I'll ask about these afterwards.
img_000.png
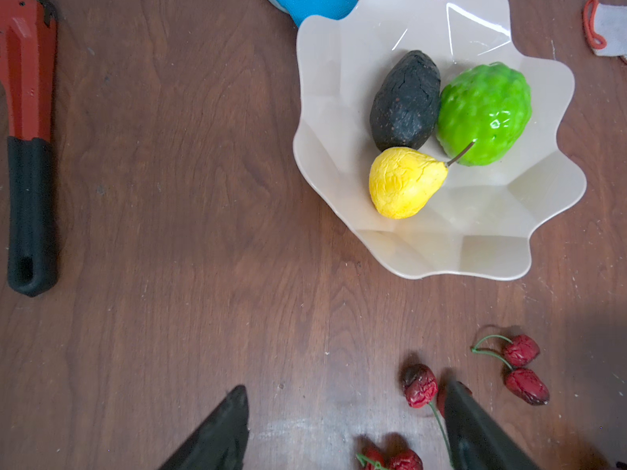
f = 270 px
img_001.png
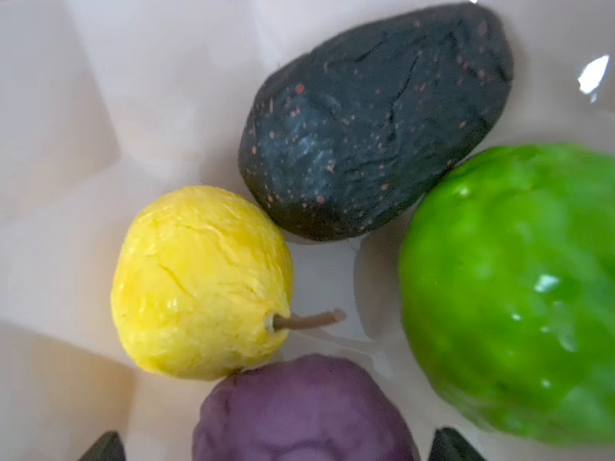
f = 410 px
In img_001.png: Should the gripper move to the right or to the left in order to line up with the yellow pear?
Left.
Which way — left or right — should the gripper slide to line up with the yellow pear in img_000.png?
Right.
